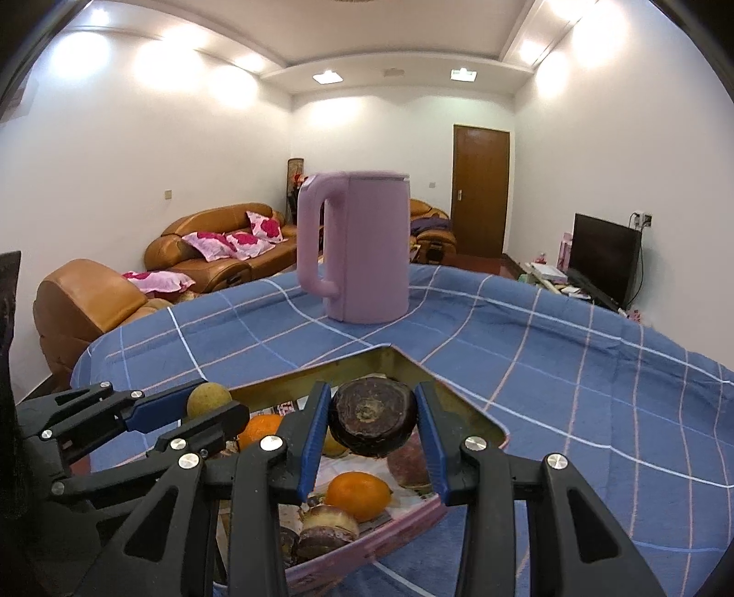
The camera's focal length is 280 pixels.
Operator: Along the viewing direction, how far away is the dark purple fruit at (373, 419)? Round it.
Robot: 0.11 metres
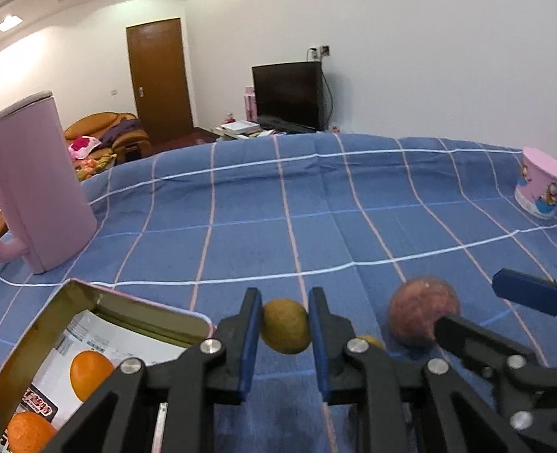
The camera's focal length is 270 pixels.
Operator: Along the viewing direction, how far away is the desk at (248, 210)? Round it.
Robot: 0.32 metres
